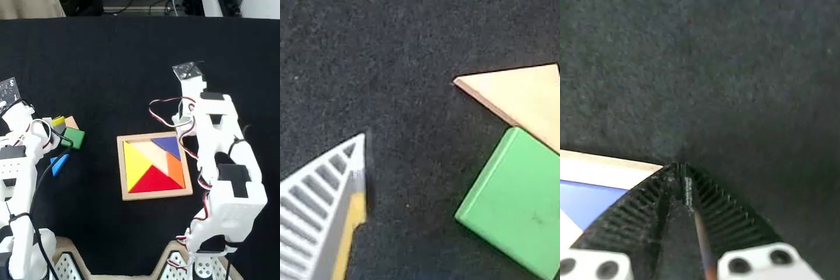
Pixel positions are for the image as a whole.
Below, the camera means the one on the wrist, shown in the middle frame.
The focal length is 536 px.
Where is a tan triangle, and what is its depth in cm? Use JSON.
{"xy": [526, 102], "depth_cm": 17.8}
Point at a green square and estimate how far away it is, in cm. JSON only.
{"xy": [522, 201], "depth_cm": 16.5}
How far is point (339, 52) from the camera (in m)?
0.17
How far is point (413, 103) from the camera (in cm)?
17.5
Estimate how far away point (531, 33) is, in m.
0.18
